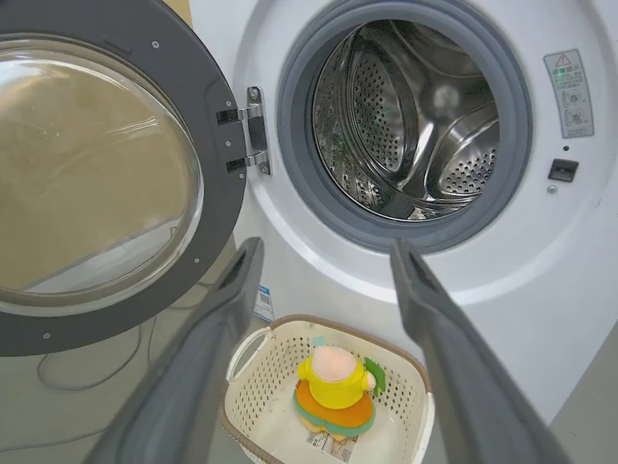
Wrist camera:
### From this vantage point, how far off is the point at (593,105)?
Approx. 27.3 centimeters

### How far from the point at (593,105) is the point at (157,276)?
Approx. 53.1 centimeters

### From where the camera is, is the point at (110,237) the more distant one compared to the point at (320,208)?
No

### Find the depth of the point at (157,276).
Approx. 44.0 centimeters

